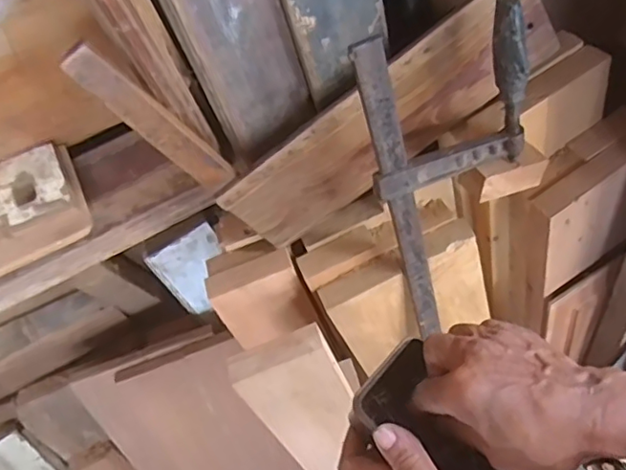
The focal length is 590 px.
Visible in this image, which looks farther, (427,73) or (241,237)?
(241,237)

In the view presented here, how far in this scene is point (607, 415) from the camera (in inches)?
13.47

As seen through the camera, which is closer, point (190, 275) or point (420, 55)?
point (420, 55)

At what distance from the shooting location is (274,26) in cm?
58.7

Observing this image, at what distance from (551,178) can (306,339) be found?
0.36 metres

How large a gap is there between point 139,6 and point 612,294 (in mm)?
728

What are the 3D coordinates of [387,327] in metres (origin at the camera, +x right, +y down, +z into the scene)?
(0.101, 0.124, 0.781)

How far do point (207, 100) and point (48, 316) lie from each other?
1.709 ft

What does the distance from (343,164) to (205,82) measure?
171 millimetres

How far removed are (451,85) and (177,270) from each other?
0.52m

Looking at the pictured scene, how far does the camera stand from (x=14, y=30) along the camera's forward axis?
0.61 metres

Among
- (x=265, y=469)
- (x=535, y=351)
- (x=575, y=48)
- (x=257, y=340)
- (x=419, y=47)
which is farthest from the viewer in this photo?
(x=265, y=469)

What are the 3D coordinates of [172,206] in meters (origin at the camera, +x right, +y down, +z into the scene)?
(-0.173, -0.037, 0.758)

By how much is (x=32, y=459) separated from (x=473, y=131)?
965 mm

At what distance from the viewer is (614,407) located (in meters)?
0.34

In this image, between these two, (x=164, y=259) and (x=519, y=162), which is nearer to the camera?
(x=519, y=162)

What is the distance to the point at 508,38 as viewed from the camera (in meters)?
0.51

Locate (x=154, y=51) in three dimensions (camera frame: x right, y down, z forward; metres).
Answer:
(-0.138, -0.162, 0.532)

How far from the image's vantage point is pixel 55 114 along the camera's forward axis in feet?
2.34

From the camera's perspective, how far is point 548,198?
67.5cm

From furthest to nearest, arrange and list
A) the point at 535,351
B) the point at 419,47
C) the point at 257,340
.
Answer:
the point at 257,340
the point at 419,47
the point at 535,351

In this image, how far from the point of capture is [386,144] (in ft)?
1.83

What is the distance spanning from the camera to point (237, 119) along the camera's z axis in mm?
653
